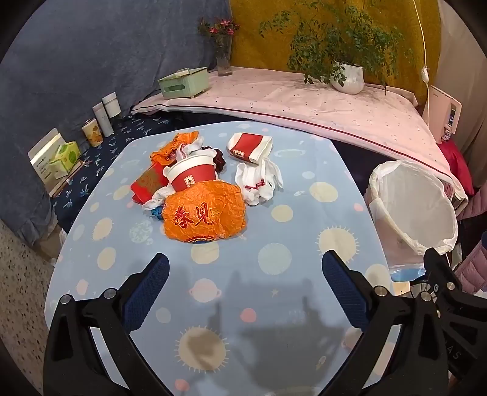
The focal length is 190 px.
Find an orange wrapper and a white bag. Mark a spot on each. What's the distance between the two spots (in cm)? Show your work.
Orange wrapper: at (208, 210), depth ≈ 28.3 cm
White bag: at (398, 186), depth ≈ 37.1 cm
Gap across the image ≈ 46.4 cm
Depth gap = 37.1 − 28.3 = 8.8 cm
Distance = √(gap across the image² + depth gap²) = √(46.4² + 8.8²) = 47.2 cm
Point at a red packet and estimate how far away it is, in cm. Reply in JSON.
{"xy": [152, 179], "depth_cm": 35.0}
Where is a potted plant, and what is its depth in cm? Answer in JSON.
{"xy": [222, 40], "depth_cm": 83.8}
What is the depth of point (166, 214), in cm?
27.2
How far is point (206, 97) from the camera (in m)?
0.635
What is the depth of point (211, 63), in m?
1.080
